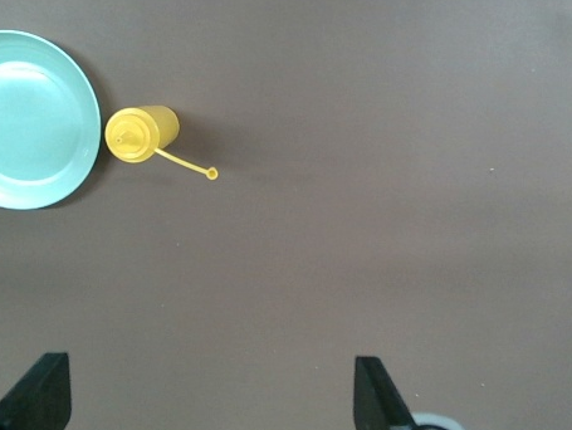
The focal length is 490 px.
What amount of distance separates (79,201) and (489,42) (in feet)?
1.647

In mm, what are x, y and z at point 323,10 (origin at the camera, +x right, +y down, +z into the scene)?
(41, -223, 523)

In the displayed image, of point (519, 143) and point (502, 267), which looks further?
point (502, 267)

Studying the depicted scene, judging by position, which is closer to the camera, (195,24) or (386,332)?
(195,24)

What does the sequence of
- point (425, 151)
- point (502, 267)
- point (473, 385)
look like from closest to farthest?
point (425, 151) < point (502, 267) < point (473, 385)

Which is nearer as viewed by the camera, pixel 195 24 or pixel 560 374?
pixel 195 24

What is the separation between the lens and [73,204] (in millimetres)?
564

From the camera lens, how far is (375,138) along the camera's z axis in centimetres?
56.3

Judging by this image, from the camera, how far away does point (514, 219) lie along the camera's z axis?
597 mm

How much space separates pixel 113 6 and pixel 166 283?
12.89 inches

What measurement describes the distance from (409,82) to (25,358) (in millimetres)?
584

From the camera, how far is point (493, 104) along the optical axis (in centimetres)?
56.0

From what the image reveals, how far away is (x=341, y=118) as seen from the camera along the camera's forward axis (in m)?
0.554

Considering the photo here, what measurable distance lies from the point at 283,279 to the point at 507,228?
0.273 m

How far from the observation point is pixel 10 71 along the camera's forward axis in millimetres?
516

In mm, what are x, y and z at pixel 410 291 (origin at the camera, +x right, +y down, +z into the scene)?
(151, 92, 614)

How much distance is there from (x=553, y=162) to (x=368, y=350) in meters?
0.313

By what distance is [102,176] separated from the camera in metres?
0.557

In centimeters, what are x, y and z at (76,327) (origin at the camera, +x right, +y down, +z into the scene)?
(-26.6, 14.3, 60.4)

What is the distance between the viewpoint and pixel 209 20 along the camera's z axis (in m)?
0.519

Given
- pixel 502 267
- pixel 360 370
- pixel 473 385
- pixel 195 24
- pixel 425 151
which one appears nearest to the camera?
pixel 360 370

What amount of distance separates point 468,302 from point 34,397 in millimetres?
578

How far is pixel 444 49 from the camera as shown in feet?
1.775
